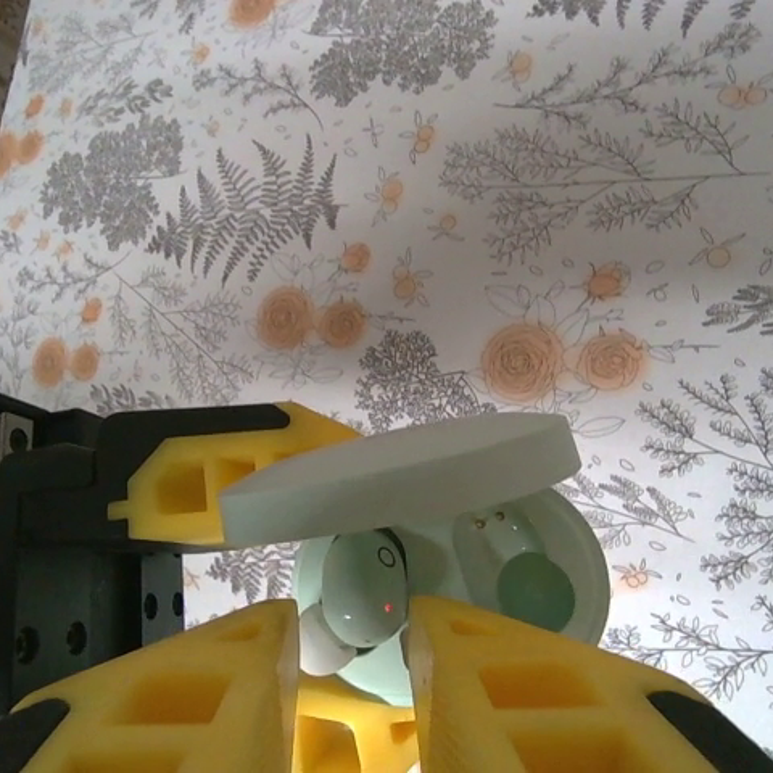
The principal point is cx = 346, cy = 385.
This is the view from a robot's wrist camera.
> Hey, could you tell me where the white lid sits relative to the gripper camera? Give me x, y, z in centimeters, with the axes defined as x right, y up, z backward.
(1.4, -1.1, -8.8)
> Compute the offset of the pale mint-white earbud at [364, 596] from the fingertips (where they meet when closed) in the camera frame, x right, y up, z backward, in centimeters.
(0.2, -0.1, -1.6)
